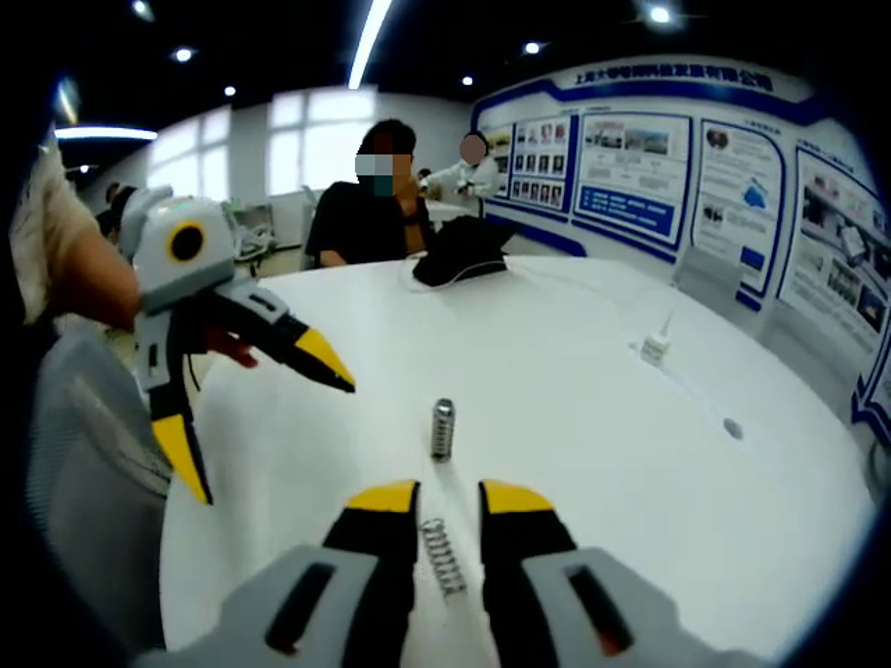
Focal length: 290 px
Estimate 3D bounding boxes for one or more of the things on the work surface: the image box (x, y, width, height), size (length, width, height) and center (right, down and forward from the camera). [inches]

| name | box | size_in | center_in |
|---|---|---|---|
| metal spring | [433, 419, 19, 37] | [0.5, 0.1, 1.6] | [-0.1, 3.1, 8.0] |
| silver metal cylinder | [432, 398, 23, 64] | [0.5, 0.3, 2.2] | [-0.1, 2.8, 7.9] |

